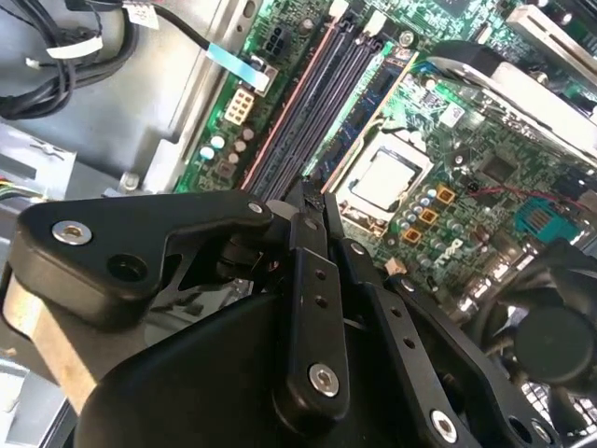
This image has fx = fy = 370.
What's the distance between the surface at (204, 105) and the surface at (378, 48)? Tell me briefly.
Close to 11.0 centimetres.
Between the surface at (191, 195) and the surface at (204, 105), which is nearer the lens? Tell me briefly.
Should be the surface at (191, 195).
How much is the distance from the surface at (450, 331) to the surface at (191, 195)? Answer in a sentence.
I'd say 8.0 centimetres.
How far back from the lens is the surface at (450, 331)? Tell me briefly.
Roughly 10.2 centimetres.
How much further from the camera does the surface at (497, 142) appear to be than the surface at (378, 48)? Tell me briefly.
Approximately 3.8 centimetres.
